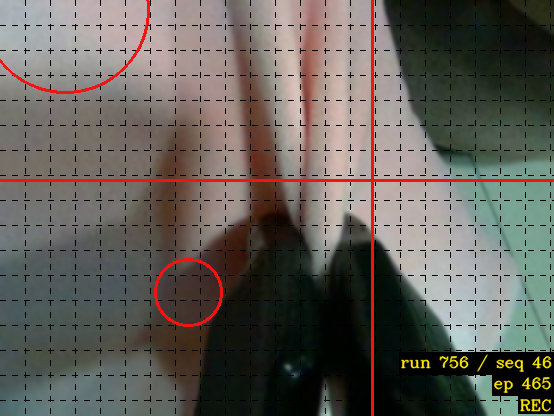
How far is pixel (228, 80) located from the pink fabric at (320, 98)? About 2.0 centimeters.
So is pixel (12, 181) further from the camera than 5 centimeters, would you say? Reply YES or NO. YES
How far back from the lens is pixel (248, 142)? Roughly 9.0 centimeters from the viewpoint.
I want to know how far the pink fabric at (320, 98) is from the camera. Estimated at 7.9 centimeters.
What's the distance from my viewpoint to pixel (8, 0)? 7.6 centimeters, roughly.
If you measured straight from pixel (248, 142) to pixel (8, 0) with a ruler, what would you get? Estimated: 5.0 centimeters.
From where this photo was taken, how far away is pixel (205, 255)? I'd say 9.8 centimeters.
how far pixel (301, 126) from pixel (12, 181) I get 5.5 centimeters.
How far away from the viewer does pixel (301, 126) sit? 8.1 centimeters.
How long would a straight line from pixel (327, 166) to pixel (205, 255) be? ~3.6 centimeters
